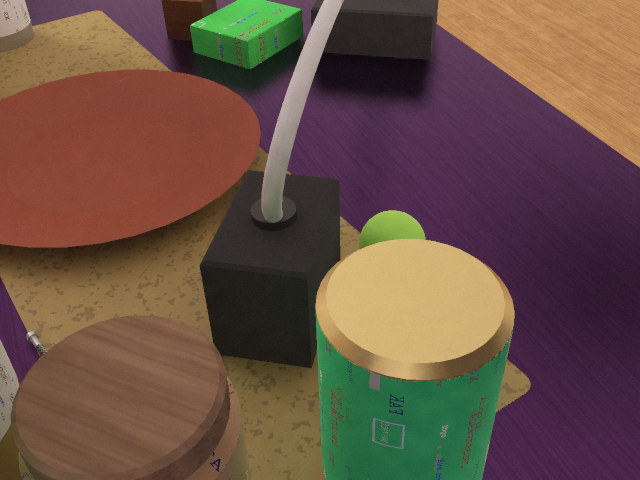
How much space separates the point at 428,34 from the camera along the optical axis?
64.5 cm

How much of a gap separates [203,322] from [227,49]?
0.332m

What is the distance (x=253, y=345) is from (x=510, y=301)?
0.158 metres

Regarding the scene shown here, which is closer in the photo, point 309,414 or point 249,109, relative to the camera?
point 309,414

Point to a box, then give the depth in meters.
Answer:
(247, 32), 0.654 meters

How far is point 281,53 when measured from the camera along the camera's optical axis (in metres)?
0.684

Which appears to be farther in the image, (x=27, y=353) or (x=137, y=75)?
(x=137, y=75)

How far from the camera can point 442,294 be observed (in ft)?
0.882

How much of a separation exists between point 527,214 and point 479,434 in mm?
237

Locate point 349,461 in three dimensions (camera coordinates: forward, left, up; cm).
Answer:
(29.1, -1.2, -8.9)

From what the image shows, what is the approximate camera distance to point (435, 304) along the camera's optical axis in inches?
10.43

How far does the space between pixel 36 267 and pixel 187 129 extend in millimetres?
173

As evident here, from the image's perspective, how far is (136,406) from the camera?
8.44 inches

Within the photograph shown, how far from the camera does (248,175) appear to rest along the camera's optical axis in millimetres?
406

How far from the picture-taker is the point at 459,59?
664 mm

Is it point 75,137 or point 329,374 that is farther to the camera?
point 75,137

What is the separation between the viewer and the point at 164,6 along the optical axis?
0.694m

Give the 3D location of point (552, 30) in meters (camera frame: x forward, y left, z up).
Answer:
(2.551, -0.821, 0.740)
